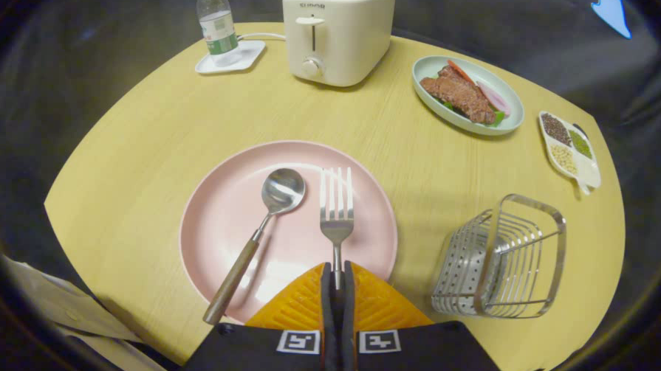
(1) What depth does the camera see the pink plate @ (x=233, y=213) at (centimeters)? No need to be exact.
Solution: 25 cm
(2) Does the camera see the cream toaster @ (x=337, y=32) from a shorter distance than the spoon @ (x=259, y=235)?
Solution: No
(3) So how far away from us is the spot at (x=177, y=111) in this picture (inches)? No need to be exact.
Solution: 14 in
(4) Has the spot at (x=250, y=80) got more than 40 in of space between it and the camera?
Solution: No
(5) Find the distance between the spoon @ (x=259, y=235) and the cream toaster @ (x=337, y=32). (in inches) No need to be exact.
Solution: 11 in
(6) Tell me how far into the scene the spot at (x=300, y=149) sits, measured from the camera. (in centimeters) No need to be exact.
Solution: 26 cm
